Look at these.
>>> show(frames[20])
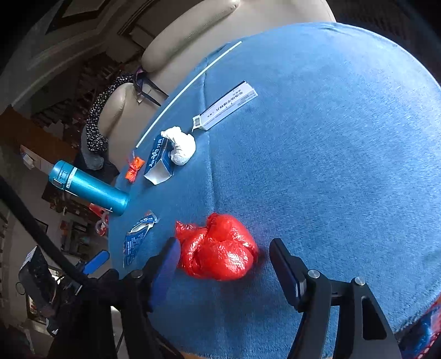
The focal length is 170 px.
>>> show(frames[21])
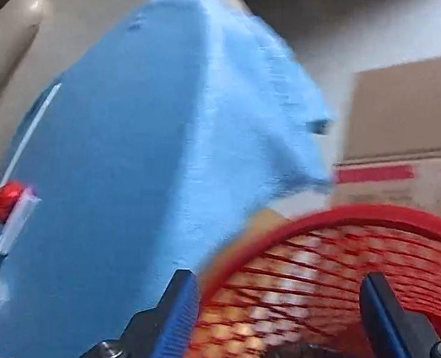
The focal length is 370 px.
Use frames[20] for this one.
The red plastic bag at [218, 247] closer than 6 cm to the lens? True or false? False
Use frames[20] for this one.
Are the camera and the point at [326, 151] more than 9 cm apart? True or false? True
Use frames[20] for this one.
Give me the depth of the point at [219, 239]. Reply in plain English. Seen from the camera, the point at [219, 239] lies at a depth of 12.3 cm.
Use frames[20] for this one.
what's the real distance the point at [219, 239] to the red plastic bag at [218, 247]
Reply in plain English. The distance from the point at [219, 239] to the red plastic bag at [218, 247] is 1.0 cm.
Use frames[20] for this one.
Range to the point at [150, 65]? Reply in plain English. The distance between the camera and the point at [150, 65] comes out to 52.6 cm.
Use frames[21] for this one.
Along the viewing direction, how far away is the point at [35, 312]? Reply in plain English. The camera is separated from the point at [35, 312] by 30.8 cm.
